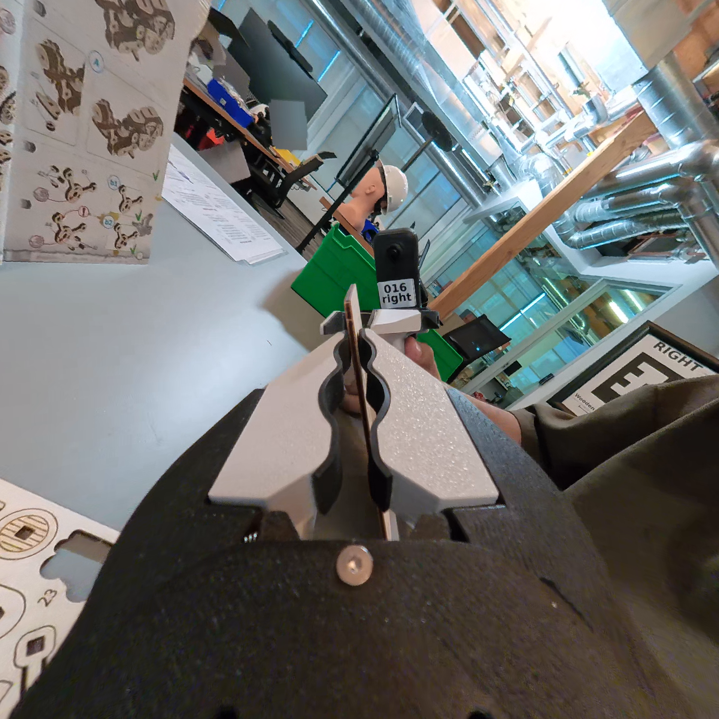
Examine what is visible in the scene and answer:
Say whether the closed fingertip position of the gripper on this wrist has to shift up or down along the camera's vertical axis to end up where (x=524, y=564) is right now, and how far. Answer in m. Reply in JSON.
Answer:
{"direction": "down", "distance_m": 0.051}

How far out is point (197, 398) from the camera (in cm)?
17.1

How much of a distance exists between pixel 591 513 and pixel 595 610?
1.061 feet

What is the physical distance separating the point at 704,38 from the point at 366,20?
394.8 centimetres

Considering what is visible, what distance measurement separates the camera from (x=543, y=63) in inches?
128.33

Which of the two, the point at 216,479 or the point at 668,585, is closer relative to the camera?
the point at 216,479

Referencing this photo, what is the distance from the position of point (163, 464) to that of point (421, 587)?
129 mm

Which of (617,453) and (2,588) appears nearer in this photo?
(2,588)

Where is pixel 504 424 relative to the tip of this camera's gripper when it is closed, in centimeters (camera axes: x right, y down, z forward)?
(19.7, 10.2, 25.5)

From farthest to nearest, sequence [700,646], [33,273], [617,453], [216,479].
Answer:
1. [617,453]
2. [700,646]
3. [33,273]
4. [216,479]

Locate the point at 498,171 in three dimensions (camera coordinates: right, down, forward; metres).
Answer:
(2.118, -2.859, 4.592)

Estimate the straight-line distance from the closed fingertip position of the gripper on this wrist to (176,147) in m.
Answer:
0.57

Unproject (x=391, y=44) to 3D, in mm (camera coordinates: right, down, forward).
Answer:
(439, -4367, 4185)

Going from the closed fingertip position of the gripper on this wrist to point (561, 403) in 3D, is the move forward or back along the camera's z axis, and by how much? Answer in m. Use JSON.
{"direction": "forward", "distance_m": 0.653}

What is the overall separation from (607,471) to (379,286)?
0.30 meters

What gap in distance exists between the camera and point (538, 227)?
2583 millimetres

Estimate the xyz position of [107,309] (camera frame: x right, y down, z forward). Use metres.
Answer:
(-0.141, -0.028, 0.169)

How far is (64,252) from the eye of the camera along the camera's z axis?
167 mm

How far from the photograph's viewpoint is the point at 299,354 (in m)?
0.31

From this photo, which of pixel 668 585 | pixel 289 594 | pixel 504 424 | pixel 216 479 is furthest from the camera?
pixel 504 424

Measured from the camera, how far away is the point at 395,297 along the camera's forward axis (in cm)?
32.3

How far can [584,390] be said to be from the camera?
2.589ft

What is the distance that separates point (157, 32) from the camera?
6.39 inches

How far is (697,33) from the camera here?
6.848 feet

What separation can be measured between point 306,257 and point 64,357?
343.5 centimetres

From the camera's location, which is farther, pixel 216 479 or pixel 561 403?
pixel 561 403

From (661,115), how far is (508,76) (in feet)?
7.60
